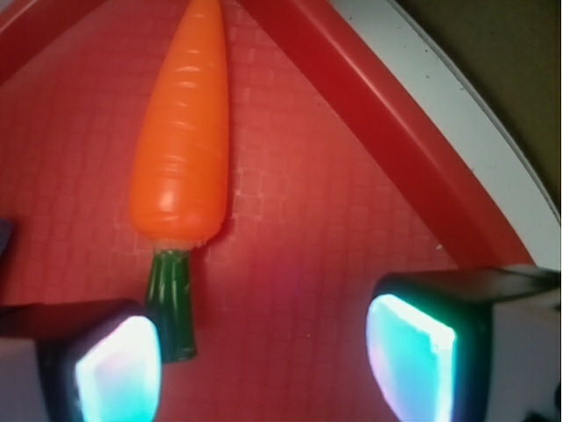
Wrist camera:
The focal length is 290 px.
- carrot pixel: (183, 132)
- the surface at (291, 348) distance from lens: 11.0 centimetres.
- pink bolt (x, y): Pink bolt not visible.
